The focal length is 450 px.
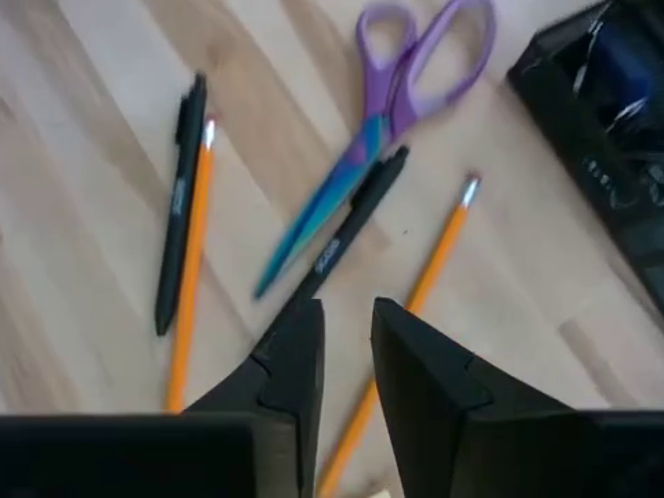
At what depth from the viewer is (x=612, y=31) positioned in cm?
22.9

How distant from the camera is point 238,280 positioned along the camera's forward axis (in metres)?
0.233

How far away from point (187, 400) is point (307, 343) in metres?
0.168

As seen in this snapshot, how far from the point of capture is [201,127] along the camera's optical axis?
0.804 feet

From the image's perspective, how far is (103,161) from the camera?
9.68 inches

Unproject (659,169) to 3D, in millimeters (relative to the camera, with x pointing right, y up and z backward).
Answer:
(159, 39, -223)

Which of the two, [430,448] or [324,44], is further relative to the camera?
[324,44]

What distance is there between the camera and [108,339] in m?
0.227

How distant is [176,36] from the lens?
261mm

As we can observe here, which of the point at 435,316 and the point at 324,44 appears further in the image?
the point at 324,44

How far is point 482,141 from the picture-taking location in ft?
0.813

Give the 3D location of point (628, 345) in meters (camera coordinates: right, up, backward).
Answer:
(0.147, -0.048, -0.228)

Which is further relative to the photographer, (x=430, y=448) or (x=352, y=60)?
(x=352, y=60)

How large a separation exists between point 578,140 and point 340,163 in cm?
11.9

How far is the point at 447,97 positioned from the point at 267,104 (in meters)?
0.098

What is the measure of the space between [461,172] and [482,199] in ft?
0.061

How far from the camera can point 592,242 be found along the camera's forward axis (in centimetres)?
23.8

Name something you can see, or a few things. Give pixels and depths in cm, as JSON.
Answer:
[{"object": "black pen", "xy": [350, 220], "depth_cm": 23.3}, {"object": "orange pencil", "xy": [436, 263], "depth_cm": 23.3}]
